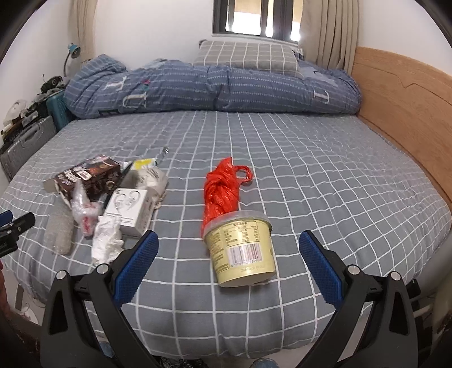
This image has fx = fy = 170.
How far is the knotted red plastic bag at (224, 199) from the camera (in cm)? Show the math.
Physical size: about 6.1 cm
Edge pixels: (204, 189), (238, 206)
Size in the image = sqrt((238 - 204)^2 + (206 - 189)^2) = 38 px
Distance from the camera = focal length * physical size / size in the image = 170 * 6.1 / 38 = 27.3 cm
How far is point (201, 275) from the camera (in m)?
0.200
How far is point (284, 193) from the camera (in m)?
0.345
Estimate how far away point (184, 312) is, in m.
0.160
